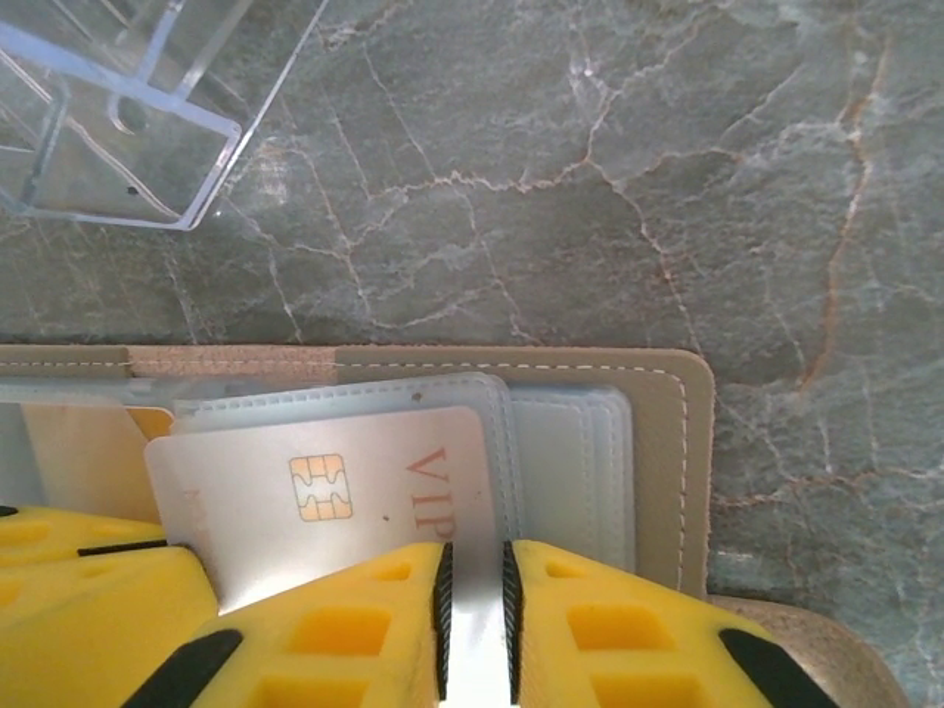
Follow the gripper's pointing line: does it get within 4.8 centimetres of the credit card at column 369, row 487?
yep
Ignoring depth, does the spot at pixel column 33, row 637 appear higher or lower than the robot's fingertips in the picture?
lower
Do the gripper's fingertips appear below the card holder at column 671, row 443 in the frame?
yep
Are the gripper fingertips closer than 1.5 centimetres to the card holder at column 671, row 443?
nope
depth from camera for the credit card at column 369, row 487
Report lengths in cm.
8.9 centimetres
